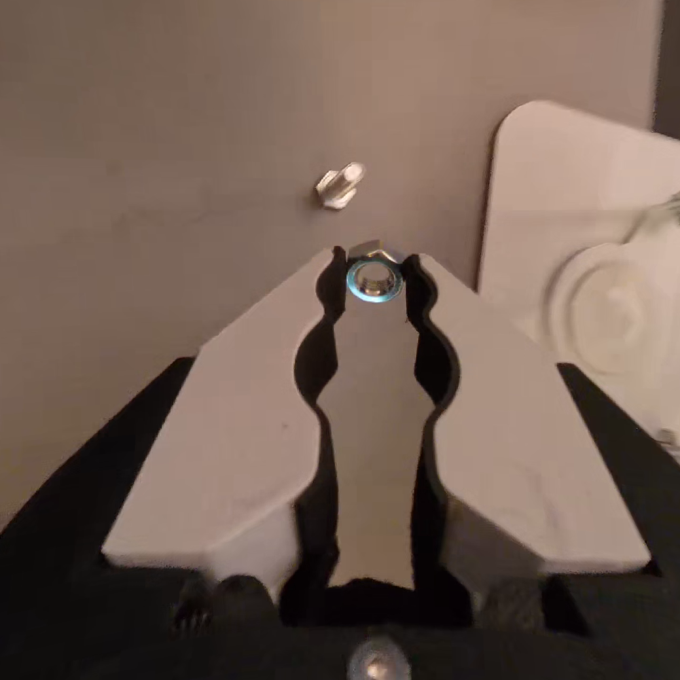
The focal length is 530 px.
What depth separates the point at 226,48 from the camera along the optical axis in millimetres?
243

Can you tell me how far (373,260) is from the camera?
144 mm

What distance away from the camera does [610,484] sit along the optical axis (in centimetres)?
7.2

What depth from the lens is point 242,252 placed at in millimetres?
249

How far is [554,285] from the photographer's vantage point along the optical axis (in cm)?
28.1

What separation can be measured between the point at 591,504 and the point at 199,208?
0.217 metres

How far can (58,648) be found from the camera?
5.9 centimetres

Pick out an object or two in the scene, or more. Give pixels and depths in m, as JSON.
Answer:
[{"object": "short silver bolt", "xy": [338, 188], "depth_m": 0.240}, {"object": "small silver nut", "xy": [374, 283], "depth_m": 0.151}, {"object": "grey table", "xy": [54, 89], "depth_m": 0.227}]

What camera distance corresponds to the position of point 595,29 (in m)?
0.289

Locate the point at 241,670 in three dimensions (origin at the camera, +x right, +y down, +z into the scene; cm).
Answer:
(-0.9, 3.1, 5.2)

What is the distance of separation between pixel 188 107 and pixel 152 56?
26 mm

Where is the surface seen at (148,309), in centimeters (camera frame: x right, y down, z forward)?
(-8.4, -1.6, 24.1)

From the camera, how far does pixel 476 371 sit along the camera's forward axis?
0.092m
